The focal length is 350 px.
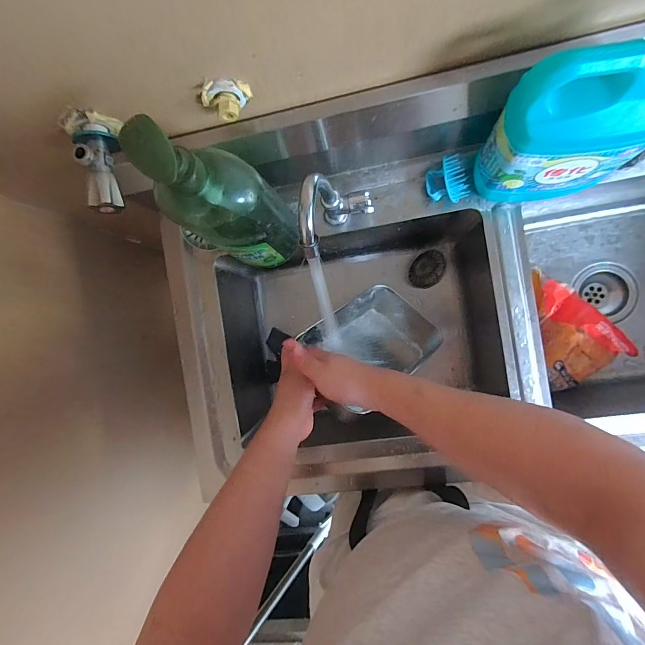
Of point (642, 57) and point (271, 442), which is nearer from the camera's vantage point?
point (642, 57)

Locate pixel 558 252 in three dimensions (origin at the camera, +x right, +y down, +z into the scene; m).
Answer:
(0.454, -0.135, 0.681)

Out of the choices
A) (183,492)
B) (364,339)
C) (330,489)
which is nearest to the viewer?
(330,489)

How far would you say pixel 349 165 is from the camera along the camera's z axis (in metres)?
0.530

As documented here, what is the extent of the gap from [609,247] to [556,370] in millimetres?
275

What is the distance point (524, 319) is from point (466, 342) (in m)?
0.208

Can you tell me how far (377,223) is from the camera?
53.2 cm

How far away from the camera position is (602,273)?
696mm

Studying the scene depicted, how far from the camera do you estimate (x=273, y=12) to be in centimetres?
34.1

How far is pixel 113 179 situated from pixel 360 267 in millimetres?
468

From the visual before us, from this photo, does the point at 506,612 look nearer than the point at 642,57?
Yes

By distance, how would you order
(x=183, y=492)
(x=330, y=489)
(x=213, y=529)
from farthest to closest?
(x=183, y=492) > (x=330, y=489) > (x=213, y=529)

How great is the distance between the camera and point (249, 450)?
0.414 metres

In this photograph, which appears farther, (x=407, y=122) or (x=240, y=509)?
(x=407, y=122)

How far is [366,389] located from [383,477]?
0.213m

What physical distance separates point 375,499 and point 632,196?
2.254 ft

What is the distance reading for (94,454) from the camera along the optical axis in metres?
0.651

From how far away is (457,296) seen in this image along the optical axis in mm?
692

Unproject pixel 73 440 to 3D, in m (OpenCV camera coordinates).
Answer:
(-0.442, 0.209, 0.629)

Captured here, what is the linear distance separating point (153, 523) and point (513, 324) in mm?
758

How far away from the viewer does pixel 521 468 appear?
11.97 inches

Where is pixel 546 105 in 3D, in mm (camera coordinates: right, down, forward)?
(196, -191, 312)

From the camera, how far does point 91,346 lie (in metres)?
0.716
